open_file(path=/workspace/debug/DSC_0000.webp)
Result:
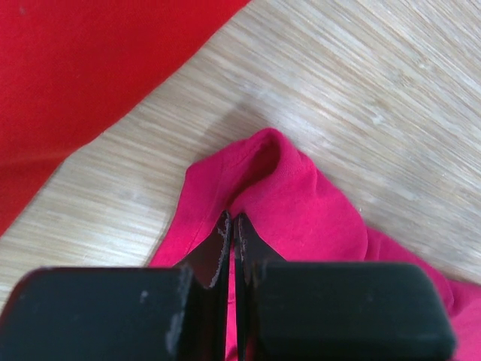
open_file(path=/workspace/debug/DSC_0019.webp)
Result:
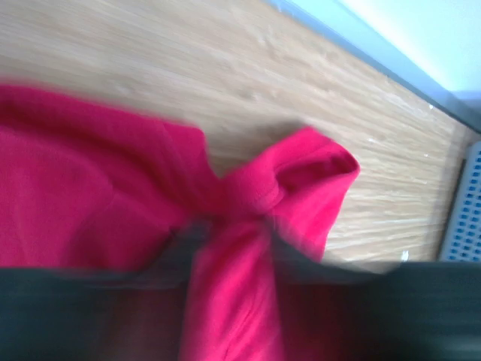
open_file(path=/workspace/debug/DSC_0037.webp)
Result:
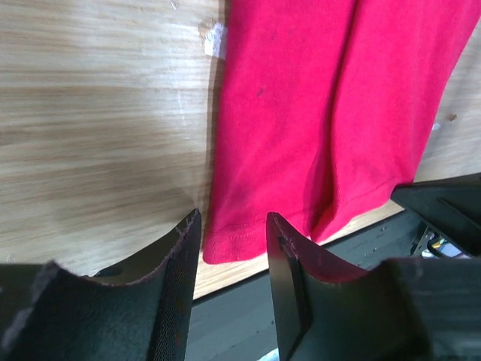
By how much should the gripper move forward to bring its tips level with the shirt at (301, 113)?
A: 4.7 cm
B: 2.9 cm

A

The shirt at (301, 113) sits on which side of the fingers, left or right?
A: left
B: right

B

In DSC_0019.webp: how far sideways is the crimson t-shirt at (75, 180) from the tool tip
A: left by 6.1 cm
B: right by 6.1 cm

A

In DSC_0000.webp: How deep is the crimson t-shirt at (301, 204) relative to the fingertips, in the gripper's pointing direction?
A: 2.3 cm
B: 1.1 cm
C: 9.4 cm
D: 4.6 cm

B

